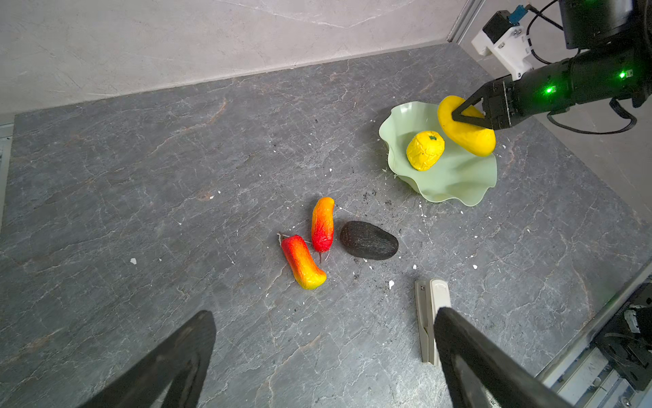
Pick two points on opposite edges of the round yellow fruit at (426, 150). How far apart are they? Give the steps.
Real size ~ 6.0 cm
Edges: (412, 139), (437, 159)
Apparent size = sqrt((437 - 412)**2 + (159 - 139)**2) = 32 px
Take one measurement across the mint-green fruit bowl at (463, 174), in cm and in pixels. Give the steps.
Real size ~ 21.9 cm
Edges: (390, 115), (482, 198)
Apparent size = sqrt((482 - 390)**2 + (198 - 115)**2) = 124 px
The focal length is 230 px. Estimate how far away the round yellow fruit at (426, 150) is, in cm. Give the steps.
Distance = focal length * real size / apparent size = 230 * 6.0 / 32 = 43.1 cm
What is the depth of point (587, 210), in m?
0.50
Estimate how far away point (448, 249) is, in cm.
40.4
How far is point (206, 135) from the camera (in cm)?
43.4
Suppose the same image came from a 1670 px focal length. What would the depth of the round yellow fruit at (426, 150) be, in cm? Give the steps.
Distance = focal length * real size / apparent size = 1670 * 6.0 / 32 = 313.1 cm
